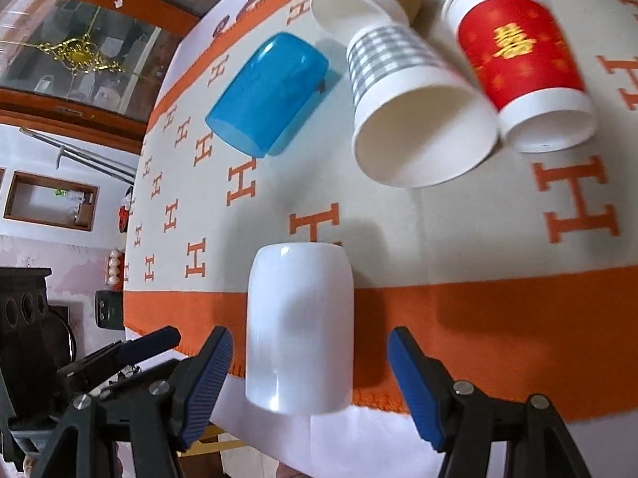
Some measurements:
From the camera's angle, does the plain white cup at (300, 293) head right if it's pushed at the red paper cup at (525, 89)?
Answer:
yes
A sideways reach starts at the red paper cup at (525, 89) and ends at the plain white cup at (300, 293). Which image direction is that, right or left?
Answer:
left
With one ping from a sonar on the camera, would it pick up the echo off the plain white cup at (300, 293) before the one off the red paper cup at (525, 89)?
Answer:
no
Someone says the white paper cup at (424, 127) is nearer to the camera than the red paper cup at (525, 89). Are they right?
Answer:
no
